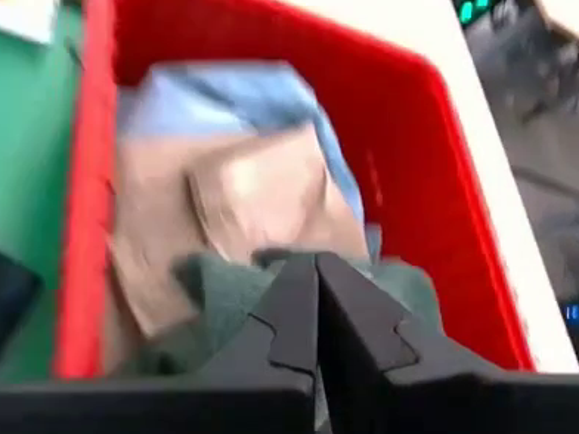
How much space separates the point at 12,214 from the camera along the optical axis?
475 mm

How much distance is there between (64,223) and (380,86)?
0.420 metres

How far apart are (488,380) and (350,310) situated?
38 millimetres

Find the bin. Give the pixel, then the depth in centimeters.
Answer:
(89,186), 30.7 centimeters

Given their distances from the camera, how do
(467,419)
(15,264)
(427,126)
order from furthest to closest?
(427,126), (15,264), (467,419)

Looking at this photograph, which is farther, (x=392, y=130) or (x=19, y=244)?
(x=392, y=130)

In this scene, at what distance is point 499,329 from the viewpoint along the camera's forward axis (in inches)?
19.05

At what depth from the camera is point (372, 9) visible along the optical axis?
1057 mm

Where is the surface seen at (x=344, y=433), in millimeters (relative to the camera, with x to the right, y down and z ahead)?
(9, 35, 79)

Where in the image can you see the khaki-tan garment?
(214, 216)

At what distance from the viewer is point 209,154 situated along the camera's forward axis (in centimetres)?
46.3

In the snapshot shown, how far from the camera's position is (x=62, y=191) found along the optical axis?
1.695ft

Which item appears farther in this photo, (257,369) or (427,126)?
(427,126)

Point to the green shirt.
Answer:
(214, 304)

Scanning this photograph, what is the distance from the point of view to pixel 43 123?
0.536 metres

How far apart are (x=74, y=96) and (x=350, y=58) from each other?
1.127 ft

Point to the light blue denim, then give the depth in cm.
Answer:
(214, 101), 50.7 cm

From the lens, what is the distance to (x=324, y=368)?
0.296ft

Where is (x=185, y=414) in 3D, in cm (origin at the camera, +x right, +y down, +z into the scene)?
(-0.8, 1.4, 3.5)

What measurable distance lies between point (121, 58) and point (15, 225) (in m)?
0.215

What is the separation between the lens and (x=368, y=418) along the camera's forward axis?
67 mm
